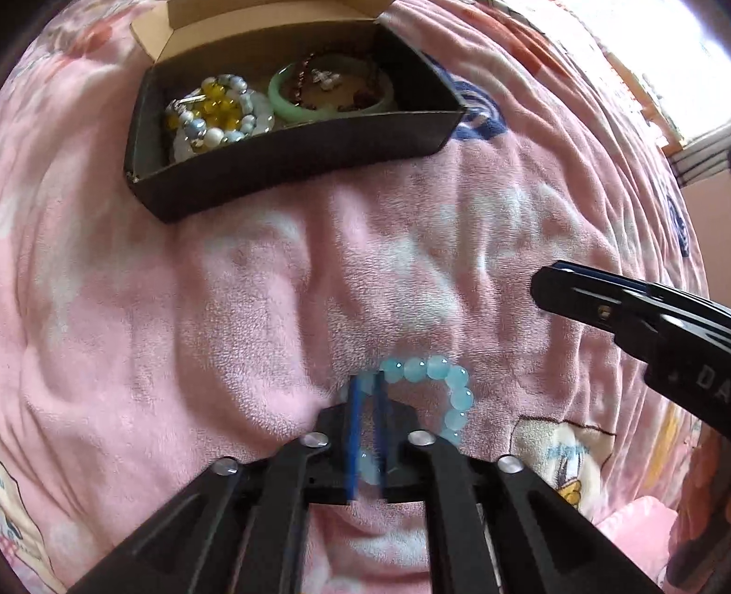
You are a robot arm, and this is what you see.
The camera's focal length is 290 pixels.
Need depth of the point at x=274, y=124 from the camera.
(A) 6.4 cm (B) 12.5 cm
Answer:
B
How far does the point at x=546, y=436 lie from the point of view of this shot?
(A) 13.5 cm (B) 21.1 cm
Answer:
A
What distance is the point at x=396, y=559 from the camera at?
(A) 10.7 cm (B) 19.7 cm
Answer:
A
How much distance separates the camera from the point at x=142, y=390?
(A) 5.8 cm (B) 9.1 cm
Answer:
B
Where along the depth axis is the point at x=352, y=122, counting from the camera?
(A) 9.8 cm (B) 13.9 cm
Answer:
A
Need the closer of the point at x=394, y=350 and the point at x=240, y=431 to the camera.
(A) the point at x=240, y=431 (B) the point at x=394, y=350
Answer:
A
